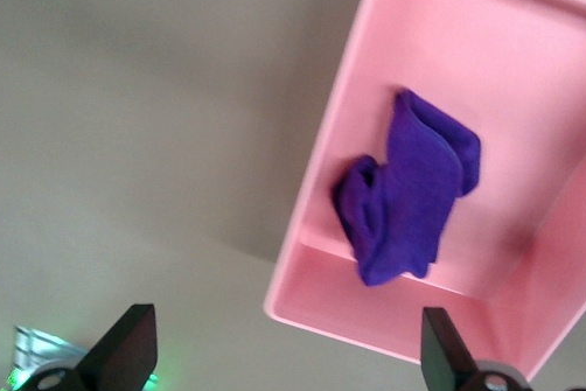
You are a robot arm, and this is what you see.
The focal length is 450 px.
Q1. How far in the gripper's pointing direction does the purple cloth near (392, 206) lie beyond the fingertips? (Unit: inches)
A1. 8.9 in.

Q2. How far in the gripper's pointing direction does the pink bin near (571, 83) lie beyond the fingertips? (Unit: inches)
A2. 8.8 in.

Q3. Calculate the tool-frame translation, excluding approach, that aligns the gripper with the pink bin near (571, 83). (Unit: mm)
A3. 221 mm right, 92 mm up.

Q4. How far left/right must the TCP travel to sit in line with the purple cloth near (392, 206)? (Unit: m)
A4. 0.072 m right.

